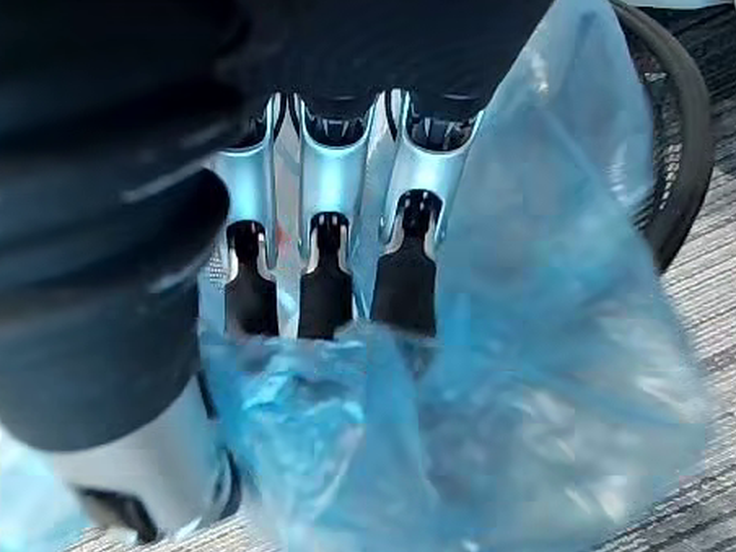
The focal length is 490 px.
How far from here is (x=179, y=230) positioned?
0.198ft

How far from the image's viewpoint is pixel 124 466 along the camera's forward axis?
7.1cm

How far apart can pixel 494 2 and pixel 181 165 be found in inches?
1.85

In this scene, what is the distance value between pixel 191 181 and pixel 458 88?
0.166 ft

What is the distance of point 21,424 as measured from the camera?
6.0cm

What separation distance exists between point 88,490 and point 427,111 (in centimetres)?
9.3

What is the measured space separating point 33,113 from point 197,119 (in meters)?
0.019

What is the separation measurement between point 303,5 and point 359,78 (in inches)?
0.74

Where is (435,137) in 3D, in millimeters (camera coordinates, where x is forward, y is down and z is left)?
(122, -34, -16)

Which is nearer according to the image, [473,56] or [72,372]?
[72,372]

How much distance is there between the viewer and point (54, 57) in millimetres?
40

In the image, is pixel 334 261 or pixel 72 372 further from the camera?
pixel 334 261

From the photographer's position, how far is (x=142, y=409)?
67mm

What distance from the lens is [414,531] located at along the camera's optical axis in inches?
5.40

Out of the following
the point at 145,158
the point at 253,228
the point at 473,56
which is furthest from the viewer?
the point at 253,228

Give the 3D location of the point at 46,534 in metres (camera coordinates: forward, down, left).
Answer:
(0.108, 0.061, 0.075)

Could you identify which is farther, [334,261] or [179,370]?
[334,261]

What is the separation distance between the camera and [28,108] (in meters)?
0.040

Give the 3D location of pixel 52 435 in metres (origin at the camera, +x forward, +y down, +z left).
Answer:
(0.062, 0.022, 0.043)

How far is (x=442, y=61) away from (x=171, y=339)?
0.059 m

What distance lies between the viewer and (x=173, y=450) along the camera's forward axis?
7.7 centimetres

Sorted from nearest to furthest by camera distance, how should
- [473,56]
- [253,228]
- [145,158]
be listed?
[145,158]
[473,56]
[253,228]

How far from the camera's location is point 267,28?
6.1cm
